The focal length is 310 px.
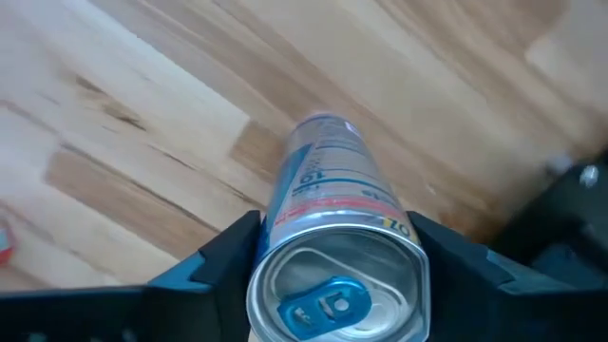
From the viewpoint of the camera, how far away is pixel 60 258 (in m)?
0.250

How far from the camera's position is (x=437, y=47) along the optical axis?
0.184m

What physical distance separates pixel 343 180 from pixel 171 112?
0.521 ft

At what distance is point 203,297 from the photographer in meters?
0.055

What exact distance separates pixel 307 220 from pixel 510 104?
18.3 cm

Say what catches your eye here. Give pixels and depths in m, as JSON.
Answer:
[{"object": "silver-and-blue can", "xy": [327, 180], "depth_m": 0.091}]

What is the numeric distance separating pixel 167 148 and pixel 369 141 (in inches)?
5.45

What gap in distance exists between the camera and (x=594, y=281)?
16.2 centimetres

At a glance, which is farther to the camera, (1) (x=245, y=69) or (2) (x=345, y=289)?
(1) (x=245, y=69)

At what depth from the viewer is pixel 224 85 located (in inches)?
7.74

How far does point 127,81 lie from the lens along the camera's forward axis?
19.8 cm

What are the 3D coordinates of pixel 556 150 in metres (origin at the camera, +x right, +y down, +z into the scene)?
(0.163, -0.015, 0.203)

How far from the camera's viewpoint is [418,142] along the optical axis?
0.205 metres

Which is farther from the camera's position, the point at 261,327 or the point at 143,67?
the point at 143,67

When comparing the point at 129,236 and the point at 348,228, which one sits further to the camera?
the point at 129,236

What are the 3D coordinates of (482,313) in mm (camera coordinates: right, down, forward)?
(36, 29, 64)

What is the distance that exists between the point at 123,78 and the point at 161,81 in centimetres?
2.4

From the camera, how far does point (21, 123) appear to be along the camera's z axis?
0.210 m
